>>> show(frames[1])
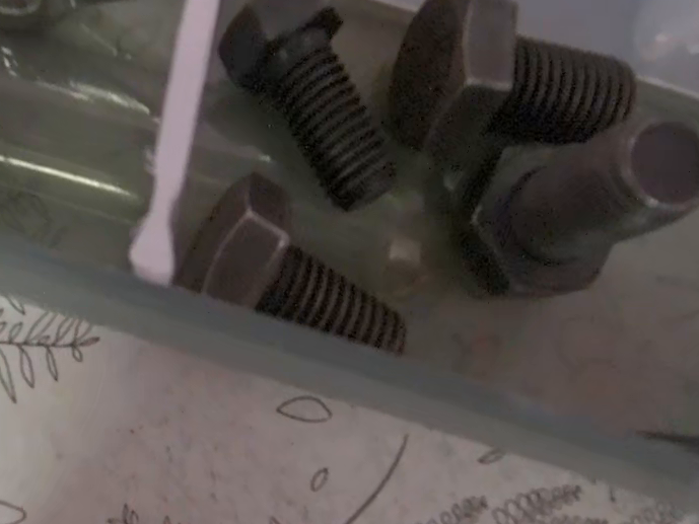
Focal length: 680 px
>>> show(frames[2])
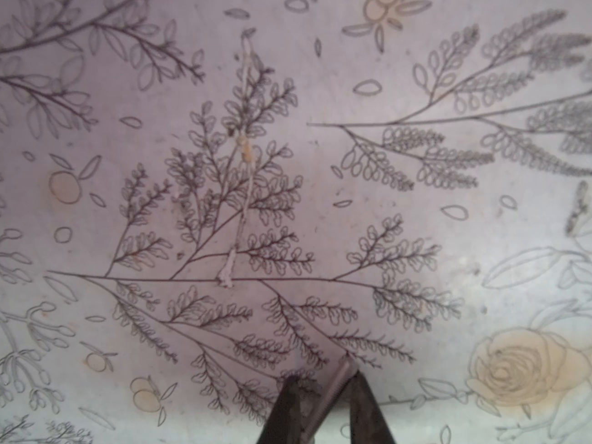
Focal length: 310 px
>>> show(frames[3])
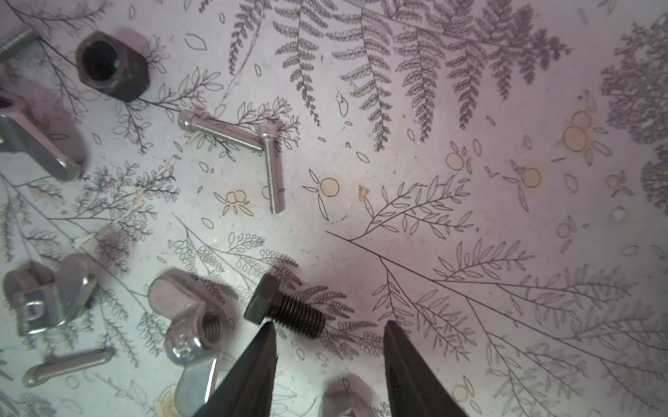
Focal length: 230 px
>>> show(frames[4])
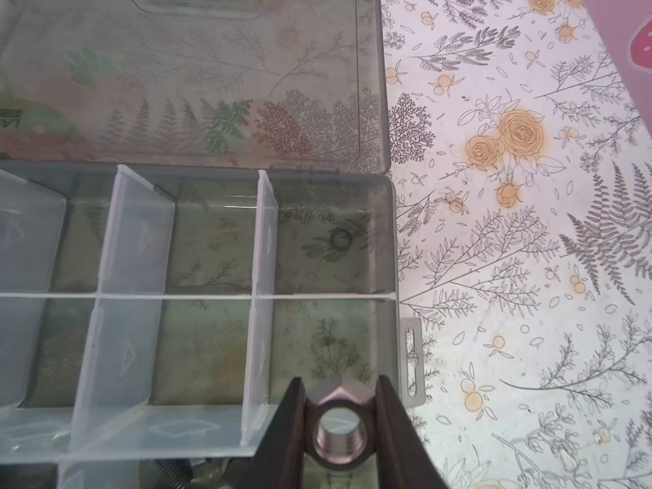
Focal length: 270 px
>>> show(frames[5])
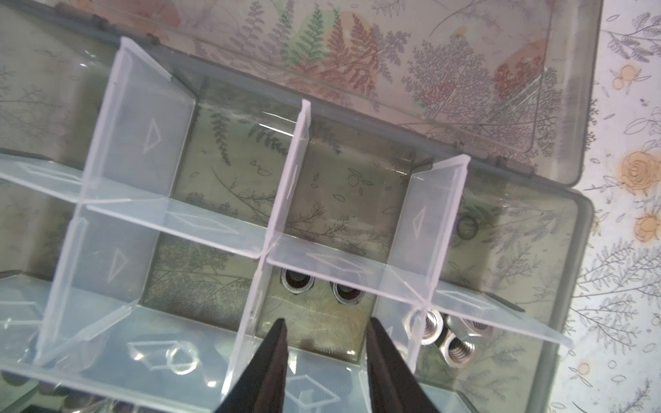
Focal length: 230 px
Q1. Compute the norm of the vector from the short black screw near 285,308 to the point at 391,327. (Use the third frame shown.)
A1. 4.3 cm.

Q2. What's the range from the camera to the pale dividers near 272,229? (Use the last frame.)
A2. 9.5 cm.

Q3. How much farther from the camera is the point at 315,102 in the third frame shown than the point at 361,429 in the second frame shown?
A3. 3.2 cm.

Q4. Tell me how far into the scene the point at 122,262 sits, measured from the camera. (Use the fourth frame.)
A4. 15.1 cm.

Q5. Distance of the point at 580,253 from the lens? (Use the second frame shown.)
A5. 7.4 cm.

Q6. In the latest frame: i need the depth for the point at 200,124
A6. 14.8 cm.

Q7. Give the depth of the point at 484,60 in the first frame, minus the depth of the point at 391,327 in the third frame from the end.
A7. 2.3 cm.

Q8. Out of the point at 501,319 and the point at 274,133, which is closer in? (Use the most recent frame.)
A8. The point at 501,319.

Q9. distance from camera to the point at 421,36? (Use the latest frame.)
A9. 15.8 cm.

